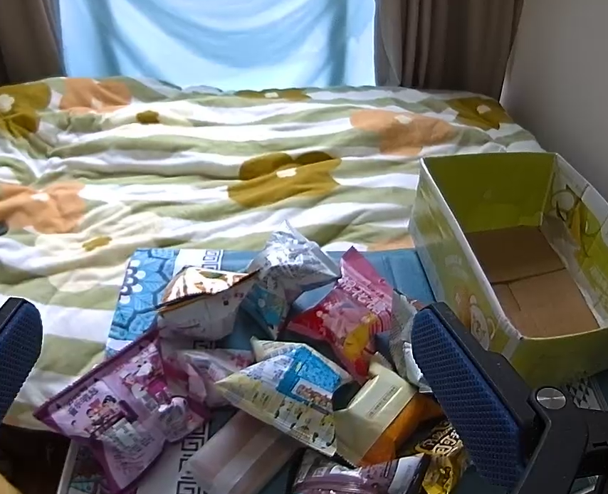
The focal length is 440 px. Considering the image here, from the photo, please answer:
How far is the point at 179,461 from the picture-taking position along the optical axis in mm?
370

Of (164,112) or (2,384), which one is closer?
(2,384)

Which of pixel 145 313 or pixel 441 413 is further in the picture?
pixel 145 313

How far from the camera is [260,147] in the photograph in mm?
1079

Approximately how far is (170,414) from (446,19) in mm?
1540

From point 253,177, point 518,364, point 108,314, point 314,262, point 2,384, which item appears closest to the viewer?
point 2,384

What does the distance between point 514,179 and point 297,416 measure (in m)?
0.45

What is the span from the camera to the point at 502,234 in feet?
2.00

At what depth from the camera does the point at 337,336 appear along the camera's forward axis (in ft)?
1.46

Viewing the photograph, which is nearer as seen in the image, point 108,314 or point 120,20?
point 108,314

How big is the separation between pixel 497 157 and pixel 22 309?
1.962 ft

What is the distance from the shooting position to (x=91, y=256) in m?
0.79

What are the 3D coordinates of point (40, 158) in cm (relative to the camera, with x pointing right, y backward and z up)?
(-71.2, -102.1, 22.6)

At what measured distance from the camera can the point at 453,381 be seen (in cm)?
10.1

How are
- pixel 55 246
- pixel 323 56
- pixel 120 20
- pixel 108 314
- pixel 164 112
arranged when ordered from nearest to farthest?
1. pixel 108 314
2. pixel 55 246
3. pixel 164 112
4. pixel 120 20
5. pixel 323 56

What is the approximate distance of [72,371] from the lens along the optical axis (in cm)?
64.4

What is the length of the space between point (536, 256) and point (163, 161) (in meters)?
0.85

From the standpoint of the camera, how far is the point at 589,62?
100.1cm

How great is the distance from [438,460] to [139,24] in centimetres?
160.7

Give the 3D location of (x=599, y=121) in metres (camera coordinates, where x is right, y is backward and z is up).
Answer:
(0.860, -1.009, 0.306)

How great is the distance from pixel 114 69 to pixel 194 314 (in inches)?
56.12

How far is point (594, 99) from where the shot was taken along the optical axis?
101.3 centimetres

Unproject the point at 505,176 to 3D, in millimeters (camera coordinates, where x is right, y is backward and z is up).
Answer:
(292, -579, 90)
